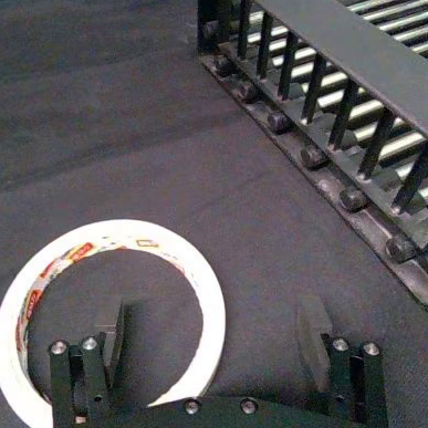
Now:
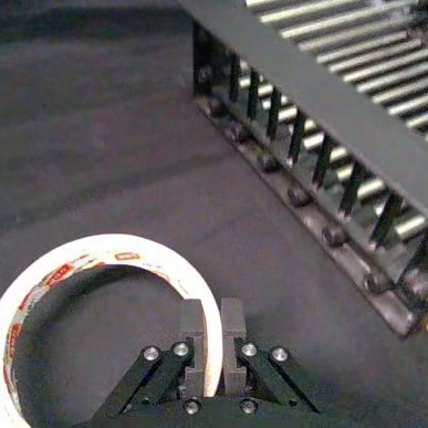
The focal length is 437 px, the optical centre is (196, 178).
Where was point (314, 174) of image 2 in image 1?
[331, 134]
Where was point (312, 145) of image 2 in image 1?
[328, 104]
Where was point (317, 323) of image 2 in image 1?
[335, 293]
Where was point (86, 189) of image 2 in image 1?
[83, 151]
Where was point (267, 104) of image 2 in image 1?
[278, 61]
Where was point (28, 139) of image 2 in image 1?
[20, 99]
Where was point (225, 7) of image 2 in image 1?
out of view
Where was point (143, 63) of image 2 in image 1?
[143, 19]
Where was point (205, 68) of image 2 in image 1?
[211, 21]
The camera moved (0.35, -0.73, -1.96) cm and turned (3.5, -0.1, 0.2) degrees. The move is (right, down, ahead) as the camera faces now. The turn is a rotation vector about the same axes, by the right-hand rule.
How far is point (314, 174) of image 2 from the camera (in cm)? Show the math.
Match in image 1: (331, 134)
Lens distortion: small
With the camera's turn undone = (331, 134) rotated by (-3.5, 0.1, -0.2) degrees = (331, 160)
Parallax in x = 331 - 314 = 17 px
Pixels from centre = 331 - 196 = 135 px
Depth = (focal length · move right - pixels from centre · move ahead) / parallax = (437 · 0.35 - 135 · (-1.96)) / 17 = (152.95 - (-264.6)) / 17 = 417.55 / 17 = 24.6 cm
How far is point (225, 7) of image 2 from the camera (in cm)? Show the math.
Match in image 1: out of view, so can't triangulate
Estimated depth ≈ 26.1 cm
